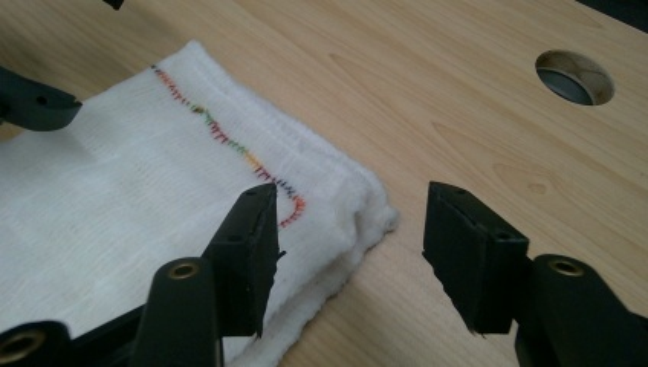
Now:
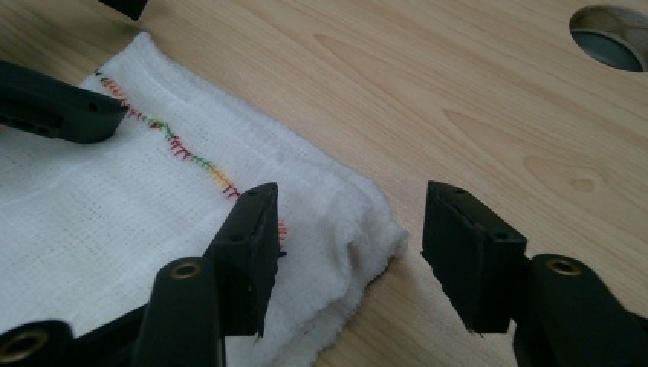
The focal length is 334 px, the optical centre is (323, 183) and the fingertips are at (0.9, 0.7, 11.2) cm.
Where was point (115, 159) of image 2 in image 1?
[166, 137]
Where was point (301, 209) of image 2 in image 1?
[316, 189]
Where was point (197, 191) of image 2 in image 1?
[234, 170]
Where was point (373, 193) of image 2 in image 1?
[374, 181]
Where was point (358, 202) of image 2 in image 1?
[363, 184]
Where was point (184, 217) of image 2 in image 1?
[223, 189]
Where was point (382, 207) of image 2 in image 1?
[380, 192]
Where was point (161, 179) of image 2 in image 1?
[204, 157]
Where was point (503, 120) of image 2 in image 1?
[479, 134]
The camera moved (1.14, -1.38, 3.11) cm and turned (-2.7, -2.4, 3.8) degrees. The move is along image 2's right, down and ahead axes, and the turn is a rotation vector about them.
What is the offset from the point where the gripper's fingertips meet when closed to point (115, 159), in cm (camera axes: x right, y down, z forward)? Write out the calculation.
In image 1: (166, 137)
Lens distortion: small
With the camera's turn undone = (166, 137) rotated by (2.7, 2.4, -3.8) degrees = (179, 132)
Shift in x = 179 - 115 = 64 px
Pixels from centre = 179 - 323 = -144 px
Depth = (focal length · move right - pixels from centre · move ahead) / shift = (334 · 1.14 - (-144) · 3.11) / 64 = (380.76 - (-447.84)) / 64 = 828.6 / 64 = 12.9 cm
Right of the camera = (x - centre x) · depth / focal length = (115 - 323) · 12.9 / 334 = -8.0 cm
Down from the camera = (y - centre y) · depth / focal length = (159 - 183) · 12.9 / 334 = -0.9 cm
Offset = (right, down, depth) - fingertips = (-8.0, -0.9, 12.9) - (0.9, 0.7, 11.2) = (-8.9, -1.6, 1.7) cm
Between the fingers? no
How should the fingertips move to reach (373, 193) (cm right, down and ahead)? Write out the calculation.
In image 1: (374, 181)
Lens distortion: small
With the camera's turn undone = (374, 181) rotated by (2.7, 2.4, -3.8) degrees = (388, 161)
Shift in y = 161 - 193 = -32 px
Pixels from centre = 161 - 183 = -22 px
Depth = (focal length · move down - pixels from centre · move ahead) / shift = (334 · (-1.38) - (-22) · 3.11) / (-32) = (-460.92 - (-68.42)) / (-32) = -392.5 / (-32) = 12.3 cm
Right of the camera = (x - centre x) · depth / focal length = (373 - 323) · 12.3 / 334 = 1.8 cm
Down from the camera = (y - centre y) · depth / focal length = (193 - 183) · 12.3 / 334 = 0.4 cm
Offset = (right, down, depth) - fingertips = (1.8, 0.4, 12.3) - (0.9, 0.7, 11.2) = (0.9, -0.3, 1.1) cm
Between the fingers? maybe
